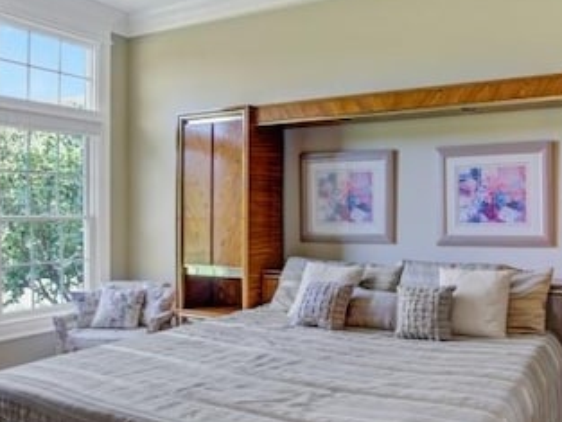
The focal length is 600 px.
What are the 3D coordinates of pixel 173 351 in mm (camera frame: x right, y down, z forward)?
(-524, 697, 3036)

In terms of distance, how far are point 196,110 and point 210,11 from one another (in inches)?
32.4

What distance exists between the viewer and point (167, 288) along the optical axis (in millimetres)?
5019

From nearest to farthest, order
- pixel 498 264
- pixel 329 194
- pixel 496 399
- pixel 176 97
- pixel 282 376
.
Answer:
pixel 496 399 → pixel 282 376 → pixel 498 264 → pixel 329 194 → pixel 176 97

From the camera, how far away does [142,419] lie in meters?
2.08

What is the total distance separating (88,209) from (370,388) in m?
3.79

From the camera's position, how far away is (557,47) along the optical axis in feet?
11.8

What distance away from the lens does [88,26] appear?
5378 millimetres

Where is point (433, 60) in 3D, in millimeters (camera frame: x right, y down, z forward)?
(1052, -1031, 4051)

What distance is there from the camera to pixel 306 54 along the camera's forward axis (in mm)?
4635

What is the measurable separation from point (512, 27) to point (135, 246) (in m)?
3.71

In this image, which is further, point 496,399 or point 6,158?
point 6,158

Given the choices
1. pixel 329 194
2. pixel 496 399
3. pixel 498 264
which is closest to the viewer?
pixel 496 399

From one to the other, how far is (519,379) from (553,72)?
2.06 meters

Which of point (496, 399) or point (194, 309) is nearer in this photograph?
point (496, 399)

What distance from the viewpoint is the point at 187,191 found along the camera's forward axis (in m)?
4.92

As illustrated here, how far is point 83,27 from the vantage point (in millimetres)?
5333

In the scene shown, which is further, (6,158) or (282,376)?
(6,158)

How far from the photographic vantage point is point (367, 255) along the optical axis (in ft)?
14.2

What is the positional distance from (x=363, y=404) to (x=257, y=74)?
3.33 metres

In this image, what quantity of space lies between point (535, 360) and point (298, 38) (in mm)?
3002

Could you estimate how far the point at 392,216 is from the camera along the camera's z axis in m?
4.23

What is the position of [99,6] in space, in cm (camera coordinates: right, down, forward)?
(-153, -175, 541)
